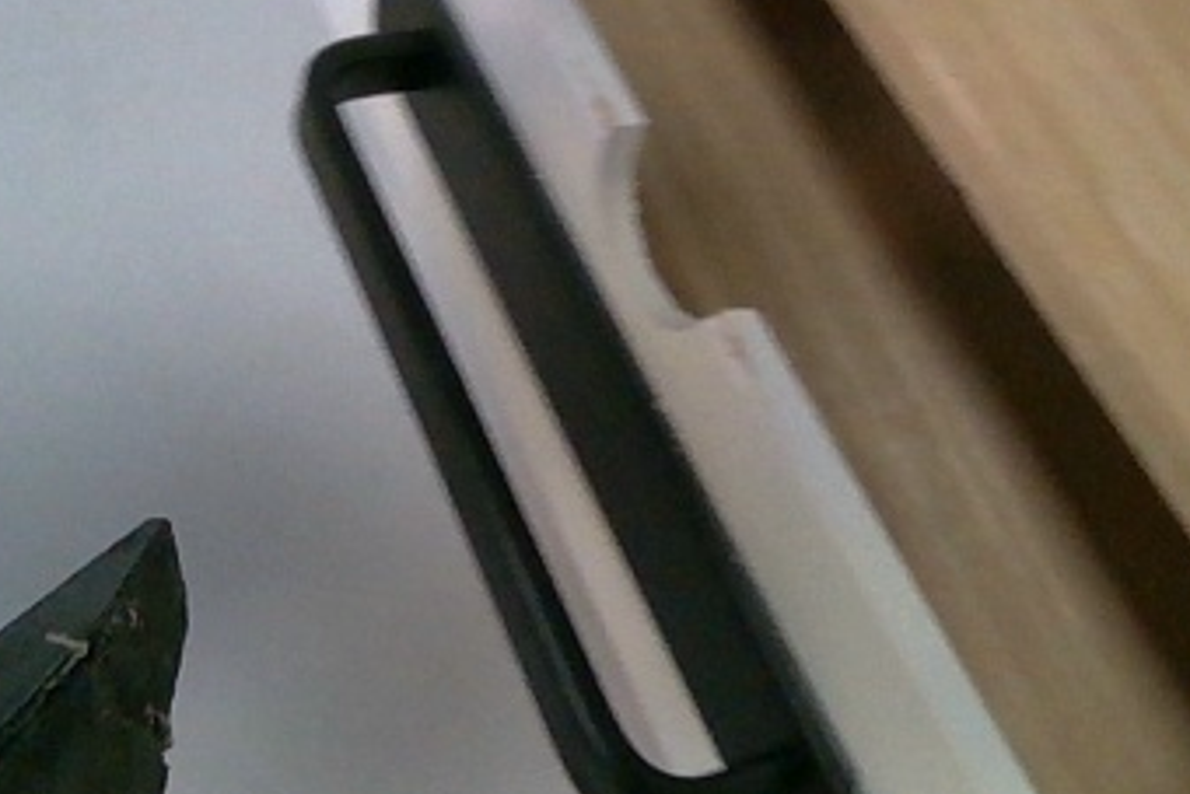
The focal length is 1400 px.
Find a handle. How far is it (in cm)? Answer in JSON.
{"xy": [785, 781], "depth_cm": 21.7}
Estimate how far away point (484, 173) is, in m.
0.277
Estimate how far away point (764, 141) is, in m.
0.374
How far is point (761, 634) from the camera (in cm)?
22.4
